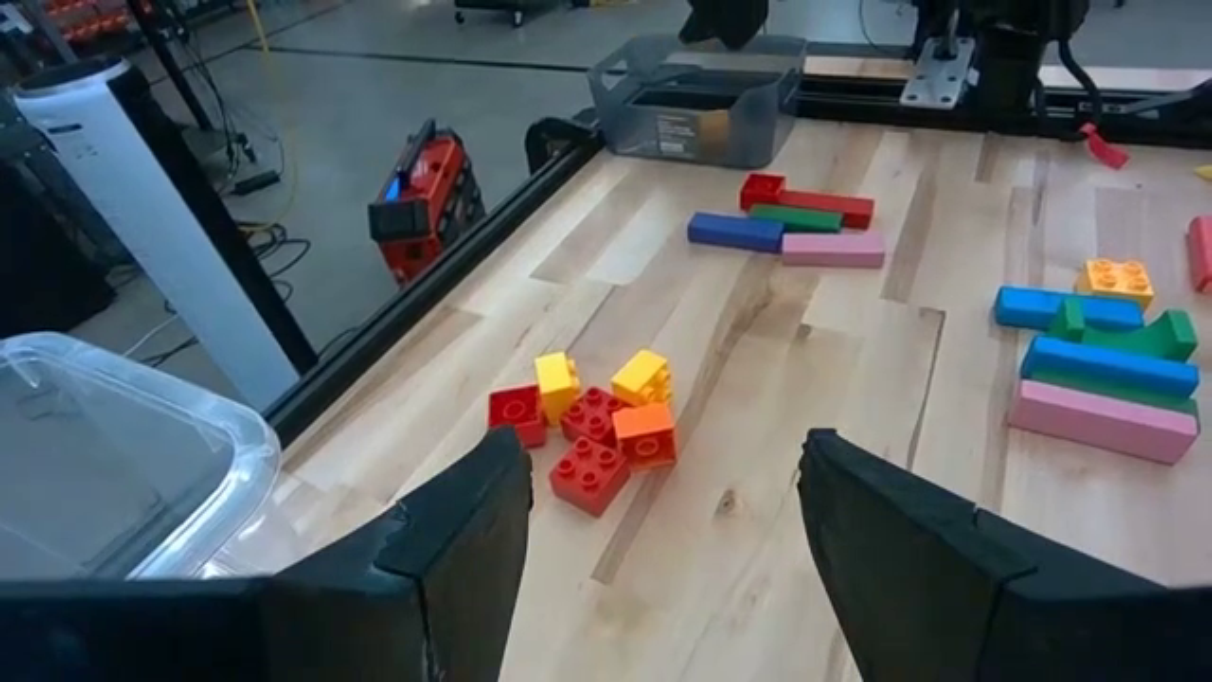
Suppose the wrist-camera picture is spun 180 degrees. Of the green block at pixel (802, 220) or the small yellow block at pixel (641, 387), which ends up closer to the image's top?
The small yellow block.
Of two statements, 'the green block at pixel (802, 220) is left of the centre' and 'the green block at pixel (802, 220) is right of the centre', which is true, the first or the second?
The second.
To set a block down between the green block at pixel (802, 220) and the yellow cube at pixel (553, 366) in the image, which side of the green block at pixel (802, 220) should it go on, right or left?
Left.
